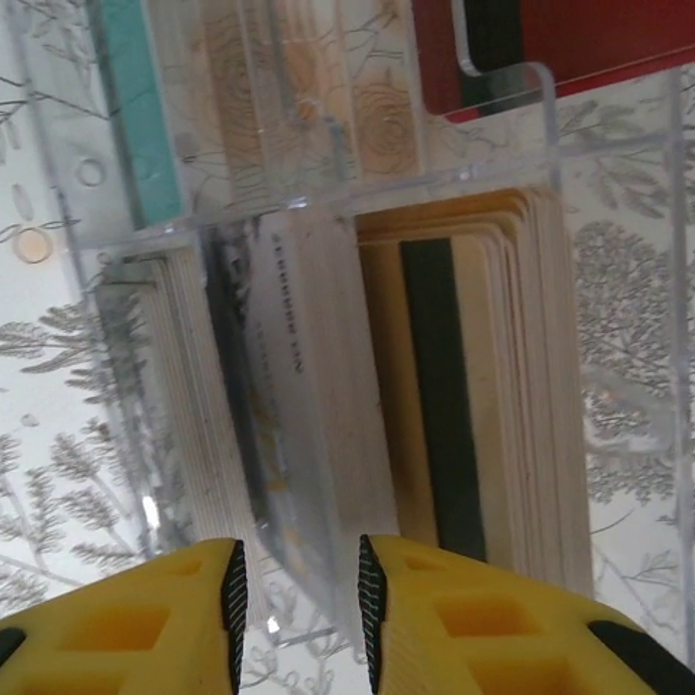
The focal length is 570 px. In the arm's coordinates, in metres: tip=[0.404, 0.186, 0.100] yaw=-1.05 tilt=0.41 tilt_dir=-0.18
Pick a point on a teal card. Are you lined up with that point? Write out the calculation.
Teal card: pixel (131, 102)
Going straight down, the gripper lands at: (224, 430)
Error right in the image ≈ -0.024 m
Error up in the image ≈ 0.095 m
Image right, in the arm's axes = (cos(yaw), sin(yaw)) = (cos(-1.05), sin(-1.05)) = (0.498, -0.867)
Image up, in the arm's axes = (-sin(yaw), cos(yaw)) = (0.867, 0.498)
Move = error right × image right + error up × image up = -0.024 × (0.498, -0.867) + 0.095 × (0.867, 0.498) = (0.070, 0.068) m
New position = tip + move = (0.404, 0.186) + (0.070, 0.068) = (0.474, 0.254) m
Distance to move = √(0.070² + 0.068²) = 0.098 m
Lined up (within 0.02 m)? 0.098 ≥ 0.02, so no
